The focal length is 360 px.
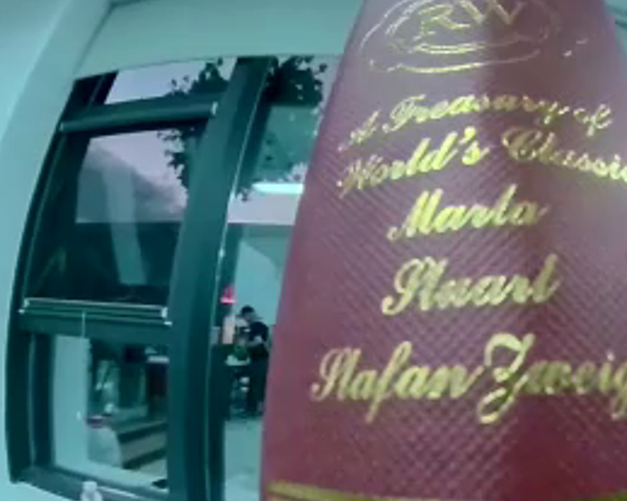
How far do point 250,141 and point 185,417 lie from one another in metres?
1.061

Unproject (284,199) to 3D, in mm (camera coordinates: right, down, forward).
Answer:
(-116, -198, 1558)

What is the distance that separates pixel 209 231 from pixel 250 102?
1.826ft

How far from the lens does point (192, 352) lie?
1351 millimetres

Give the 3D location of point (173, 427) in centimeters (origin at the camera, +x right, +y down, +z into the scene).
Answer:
(-52.2, 57.3, 127.5)

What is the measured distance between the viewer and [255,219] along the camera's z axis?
5.113 feet

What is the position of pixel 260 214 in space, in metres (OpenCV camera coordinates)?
(-0.208, -0.141, 1.561)

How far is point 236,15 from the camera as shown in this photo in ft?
5.477

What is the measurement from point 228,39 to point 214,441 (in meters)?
1.593

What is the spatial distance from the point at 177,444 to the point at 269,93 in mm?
1391

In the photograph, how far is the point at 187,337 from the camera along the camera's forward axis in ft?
4.426

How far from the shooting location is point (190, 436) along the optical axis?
1.281 m

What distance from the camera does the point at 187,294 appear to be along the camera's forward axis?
1.391 m

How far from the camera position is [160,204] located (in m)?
1.609

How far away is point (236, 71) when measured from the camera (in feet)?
5.290

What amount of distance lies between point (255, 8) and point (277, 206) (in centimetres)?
91.7

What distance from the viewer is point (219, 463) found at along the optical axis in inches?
54.77
